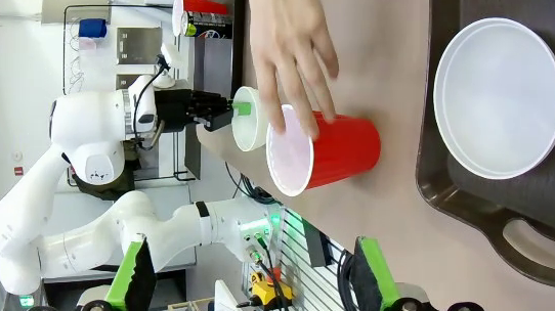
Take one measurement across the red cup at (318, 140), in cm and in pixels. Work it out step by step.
True size: about 12.8 cm
Edge pixels: (267, 158), (371, 122)
Apparent size = sqrt((371 - 267)^2 + (158 - 122)^2) = 110 px
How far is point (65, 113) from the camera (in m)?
0.549
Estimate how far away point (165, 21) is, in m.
3.767
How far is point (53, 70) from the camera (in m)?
3.308
